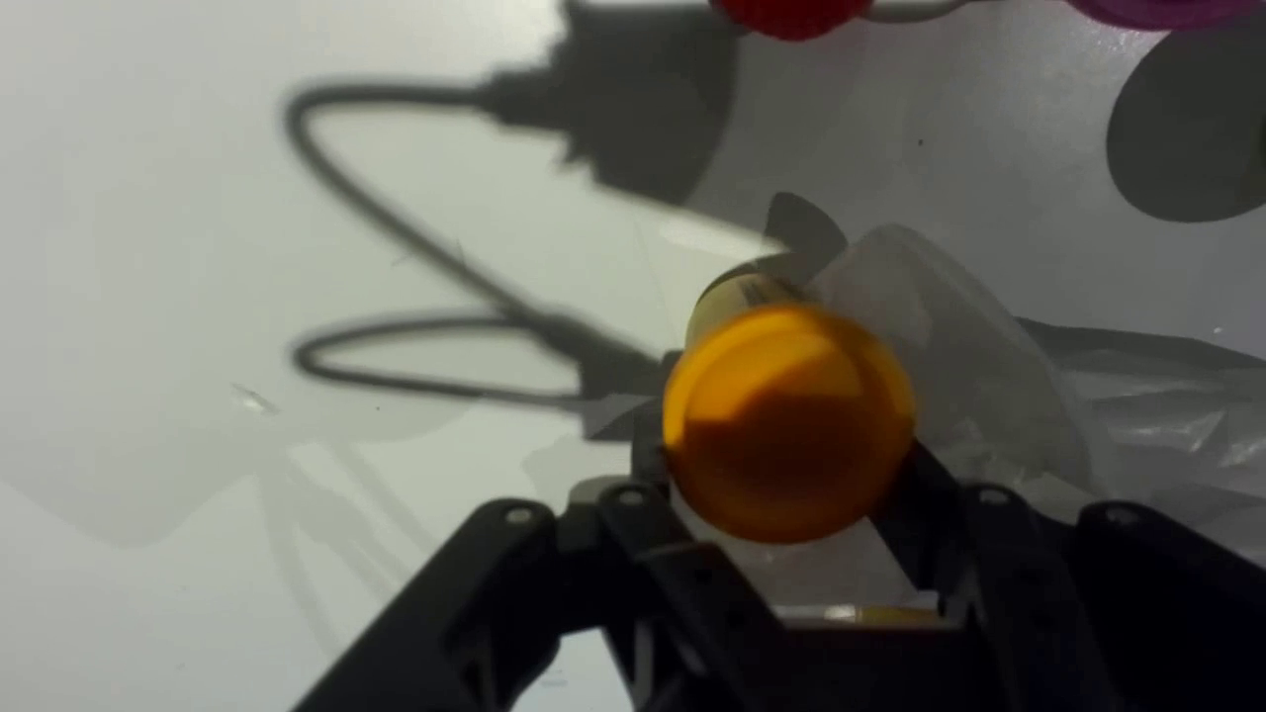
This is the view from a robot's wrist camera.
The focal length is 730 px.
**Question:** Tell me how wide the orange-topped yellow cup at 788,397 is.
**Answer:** 5.0 cm

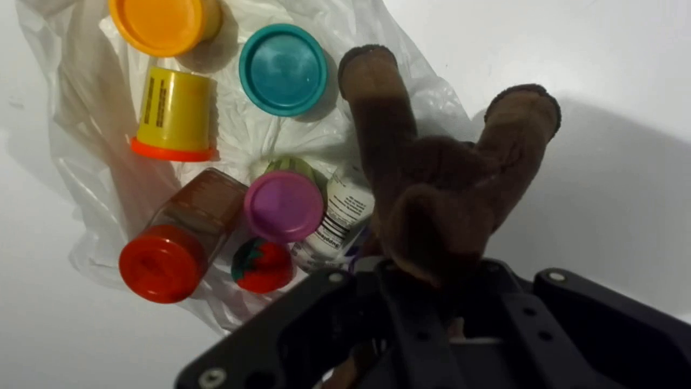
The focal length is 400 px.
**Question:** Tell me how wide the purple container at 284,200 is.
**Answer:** 5.1 cm

